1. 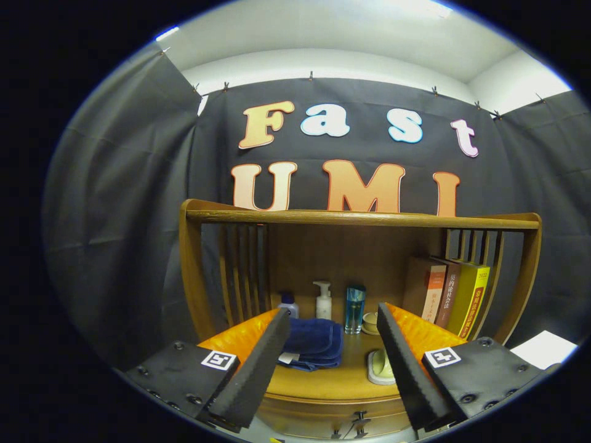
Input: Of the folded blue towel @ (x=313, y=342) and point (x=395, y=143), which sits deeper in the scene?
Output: That would be point (x=395, y=143).
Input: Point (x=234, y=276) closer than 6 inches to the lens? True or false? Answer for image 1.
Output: False.
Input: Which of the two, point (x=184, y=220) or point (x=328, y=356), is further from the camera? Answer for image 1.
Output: Point (x=328, y=356) is the farther one.
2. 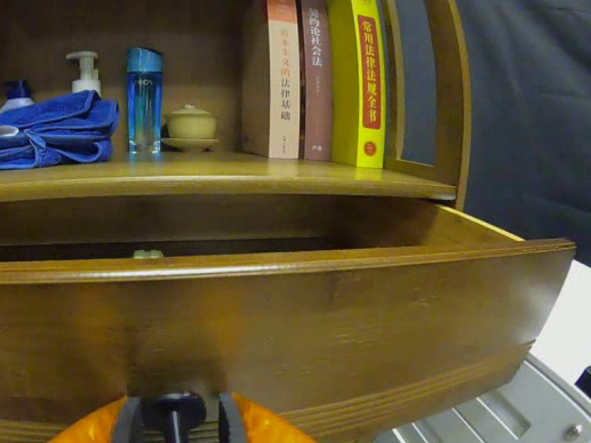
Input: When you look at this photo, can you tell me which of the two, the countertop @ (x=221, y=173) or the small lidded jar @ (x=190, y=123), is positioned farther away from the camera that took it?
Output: That's the small lidded jar.
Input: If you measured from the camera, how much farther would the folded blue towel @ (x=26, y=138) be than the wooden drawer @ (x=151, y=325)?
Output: 6.3 inches, approximately.
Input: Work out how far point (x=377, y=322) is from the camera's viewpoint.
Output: Around 6.0 inches.
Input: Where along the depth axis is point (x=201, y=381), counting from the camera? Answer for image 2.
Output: 4.9 inches.
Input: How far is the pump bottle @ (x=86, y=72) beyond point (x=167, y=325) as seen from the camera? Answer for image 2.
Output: It's 13.5 inches deeper.
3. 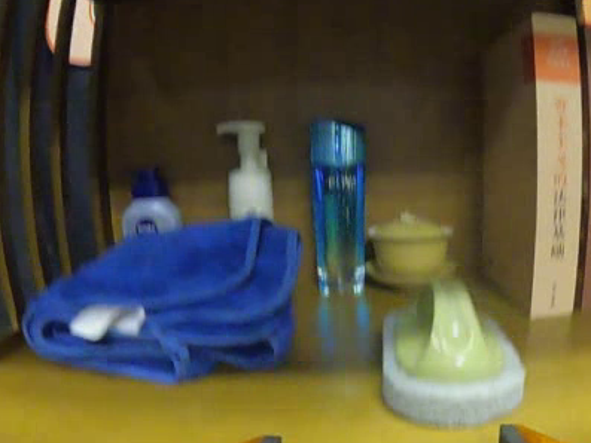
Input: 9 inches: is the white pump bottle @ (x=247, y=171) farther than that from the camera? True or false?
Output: True.
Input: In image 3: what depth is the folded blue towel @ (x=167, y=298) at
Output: 11.8 inches, roughly.
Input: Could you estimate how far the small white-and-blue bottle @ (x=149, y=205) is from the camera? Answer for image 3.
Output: Approximately 19.1 inches.
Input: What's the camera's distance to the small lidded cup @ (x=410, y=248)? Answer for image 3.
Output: About 17.2 inches from the camera.
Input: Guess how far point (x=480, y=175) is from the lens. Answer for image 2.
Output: 47.6 inches or so.
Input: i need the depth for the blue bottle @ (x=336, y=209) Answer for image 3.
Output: About 18.4 inches from the camera.
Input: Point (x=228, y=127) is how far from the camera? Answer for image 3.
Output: Approximately 19.0 inches.
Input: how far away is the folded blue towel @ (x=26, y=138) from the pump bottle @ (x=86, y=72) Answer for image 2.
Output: Somewhere around 10.3 inches.
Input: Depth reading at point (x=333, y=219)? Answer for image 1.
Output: The camera is 8.3 inches from point (x=333, y=219).
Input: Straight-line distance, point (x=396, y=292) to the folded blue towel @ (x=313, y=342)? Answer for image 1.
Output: Just about 12.5 inches.
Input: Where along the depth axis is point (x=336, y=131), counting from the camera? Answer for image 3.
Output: The camera is 17.5 inches from point (x=336, y=131).
